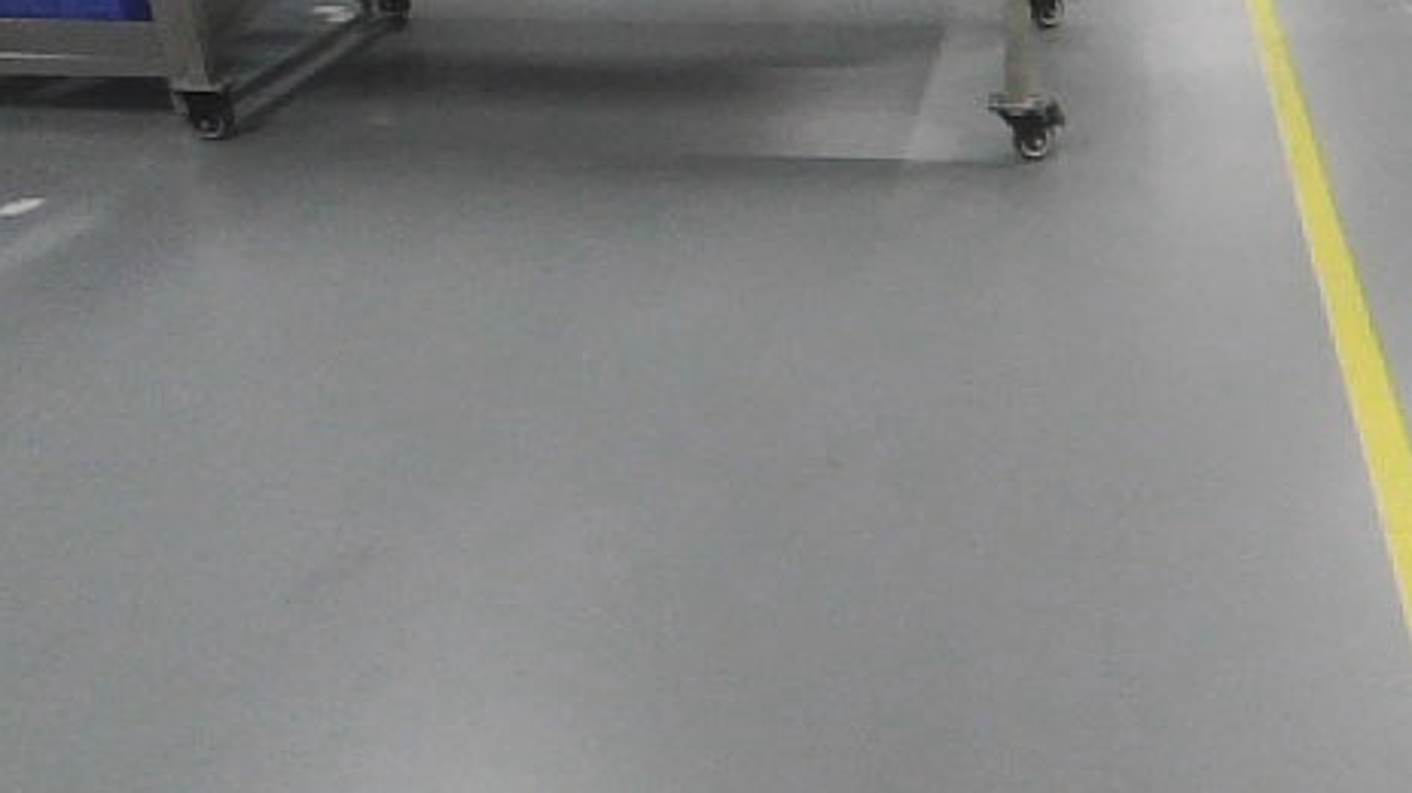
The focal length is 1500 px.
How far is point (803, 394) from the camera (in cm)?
185.8
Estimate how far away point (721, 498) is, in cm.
166.5
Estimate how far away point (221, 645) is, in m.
1.46
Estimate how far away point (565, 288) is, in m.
2.12
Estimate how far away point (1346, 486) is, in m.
1.63
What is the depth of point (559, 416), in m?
1.80
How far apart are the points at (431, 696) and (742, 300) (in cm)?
83.9
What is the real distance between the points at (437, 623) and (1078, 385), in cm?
80.0
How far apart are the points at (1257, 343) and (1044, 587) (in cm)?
55.3
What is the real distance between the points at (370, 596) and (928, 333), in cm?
79.0
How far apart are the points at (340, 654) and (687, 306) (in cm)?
73.9
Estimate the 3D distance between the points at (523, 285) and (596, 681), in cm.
90.9
